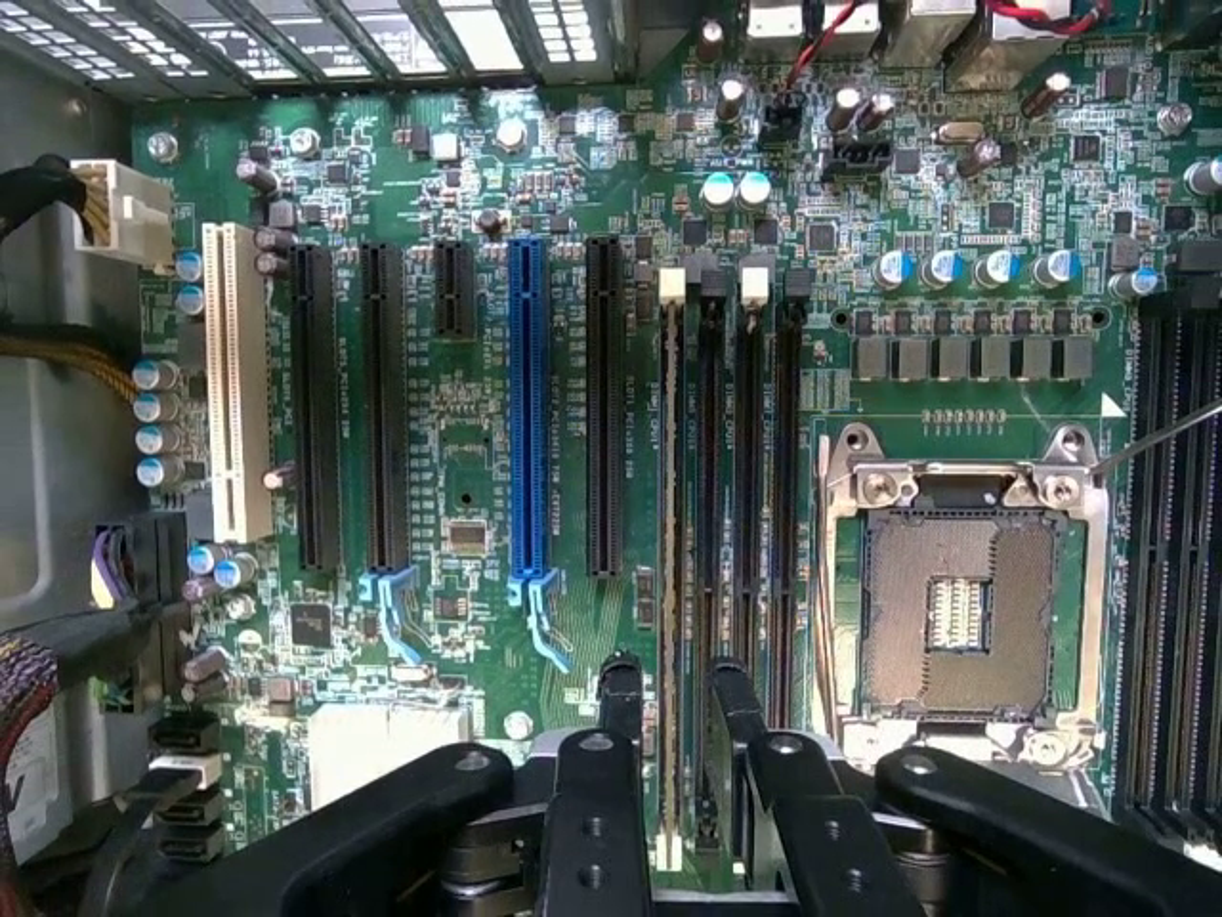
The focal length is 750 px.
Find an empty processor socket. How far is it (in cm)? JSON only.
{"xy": [955, 610], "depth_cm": 20.3}
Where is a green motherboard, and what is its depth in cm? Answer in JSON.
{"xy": [459, 438], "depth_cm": 21.2}
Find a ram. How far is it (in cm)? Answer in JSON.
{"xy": [671, 574], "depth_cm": 20.7}
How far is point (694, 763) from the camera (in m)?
0.210
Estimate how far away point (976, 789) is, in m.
0.096
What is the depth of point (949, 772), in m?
0.100
